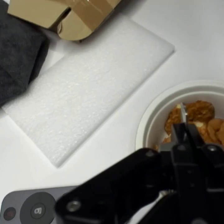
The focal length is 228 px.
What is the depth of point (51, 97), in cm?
30.6
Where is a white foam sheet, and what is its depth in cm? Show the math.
Position in the image: (95, 83)
Edges: (30, 138), (148, 30)
Span in the image = √((148 − 30)² + (138 − 30)²) = 160 px
True span ≈ 23.2 cm
Distance = focal length × true span ÷ span in the image = 228 × 23.2 ÷ 160 = 33.1 cm
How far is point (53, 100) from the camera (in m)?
0.304
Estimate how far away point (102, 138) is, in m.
0.290
